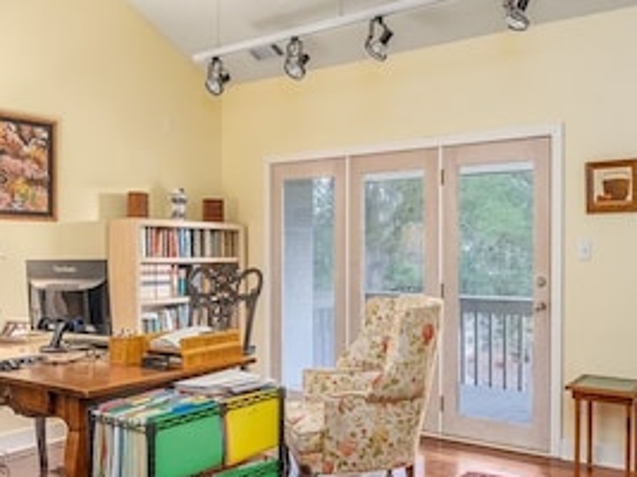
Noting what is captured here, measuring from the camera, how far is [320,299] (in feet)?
16.8

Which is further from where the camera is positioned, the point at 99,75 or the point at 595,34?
the point at 99,75

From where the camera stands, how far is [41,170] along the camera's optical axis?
457cm

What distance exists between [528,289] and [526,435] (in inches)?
36.1

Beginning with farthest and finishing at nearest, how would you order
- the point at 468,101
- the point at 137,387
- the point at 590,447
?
the point at 468,101 → the point at 590,447 → the point at 137,387

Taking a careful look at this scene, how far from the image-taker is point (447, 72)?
446cm

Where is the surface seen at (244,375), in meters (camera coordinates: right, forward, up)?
(-0.28, 2.69, -0.55)

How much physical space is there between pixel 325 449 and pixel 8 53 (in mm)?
3181

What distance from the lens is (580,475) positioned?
3579 mm

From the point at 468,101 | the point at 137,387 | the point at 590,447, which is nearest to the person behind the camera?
the point at 137,387

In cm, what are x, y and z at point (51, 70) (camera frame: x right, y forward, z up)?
(-172, 466, 109)

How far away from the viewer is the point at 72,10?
4765 mm

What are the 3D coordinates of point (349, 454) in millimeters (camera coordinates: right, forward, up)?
(151, 3062, -1001)

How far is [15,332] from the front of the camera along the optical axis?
12.7 feet

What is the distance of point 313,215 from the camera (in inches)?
203

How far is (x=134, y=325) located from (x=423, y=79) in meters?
2.56

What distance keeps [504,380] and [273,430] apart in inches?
83.4

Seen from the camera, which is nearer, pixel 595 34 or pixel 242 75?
pixel 595 34

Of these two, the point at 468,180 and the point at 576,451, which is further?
the point at 468,180

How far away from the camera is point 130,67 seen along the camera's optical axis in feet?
16.7

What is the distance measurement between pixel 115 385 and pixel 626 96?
3120 millimetres

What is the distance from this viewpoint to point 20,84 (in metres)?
4.50

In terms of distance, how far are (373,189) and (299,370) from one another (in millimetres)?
1526
